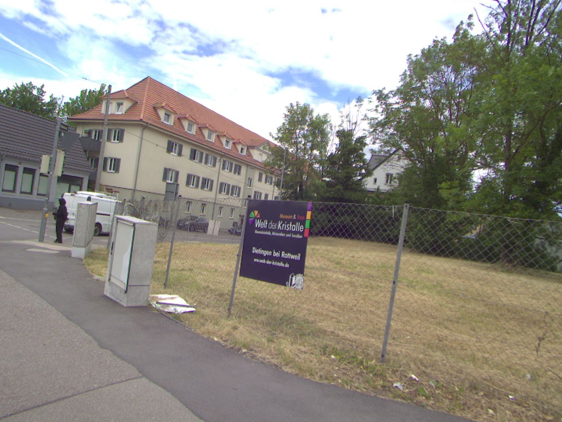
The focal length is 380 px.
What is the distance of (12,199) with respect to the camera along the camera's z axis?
26.1 metres

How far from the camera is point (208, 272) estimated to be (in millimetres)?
8167

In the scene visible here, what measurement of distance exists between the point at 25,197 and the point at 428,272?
27640mm

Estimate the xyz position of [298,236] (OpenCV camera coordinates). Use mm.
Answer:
(200, 295, 4570)

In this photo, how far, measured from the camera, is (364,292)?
7838 mm

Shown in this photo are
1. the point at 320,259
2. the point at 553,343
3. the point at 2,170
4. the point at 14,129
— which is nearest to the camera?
the point at 553,343

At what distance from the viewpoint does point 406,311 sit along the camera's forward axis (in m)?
6.67

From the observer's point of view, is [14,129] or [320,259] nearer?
[320,259]

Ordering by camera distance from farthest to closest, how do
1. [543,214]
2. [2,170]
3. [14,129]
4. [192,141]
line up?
[192,141] → [14,129] → [2,170] → [543,214]

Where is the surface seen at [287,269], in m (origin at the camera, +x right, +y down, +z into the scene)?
(0.07, 0.67, 4.54)

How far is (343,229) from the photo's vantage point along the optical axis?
36943 mm

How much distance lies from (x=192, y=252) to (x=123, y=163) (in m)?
27.5

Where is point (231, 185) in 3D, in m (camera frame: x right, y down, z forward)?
(-6.75, -3.28, 51.52)

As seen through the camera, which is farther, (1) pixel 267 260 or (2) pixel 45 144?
(2) pixel 45 144

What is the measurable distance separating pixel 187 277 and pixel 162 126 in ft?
111

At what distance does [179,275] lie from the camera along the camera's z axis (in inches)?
287

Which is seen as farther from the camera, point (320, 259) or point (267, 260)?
point (320, 259)

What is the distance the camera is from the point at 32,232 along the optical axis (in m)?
16.2

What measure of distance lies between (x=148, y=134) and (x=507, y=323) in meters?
35.7

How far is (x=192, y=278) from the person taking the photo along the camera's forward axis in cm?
718

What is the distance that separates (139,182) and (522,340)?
35.7 meters

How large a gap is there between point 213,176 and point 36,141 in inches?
853

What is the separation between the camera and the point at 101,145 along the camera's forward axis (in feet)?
123
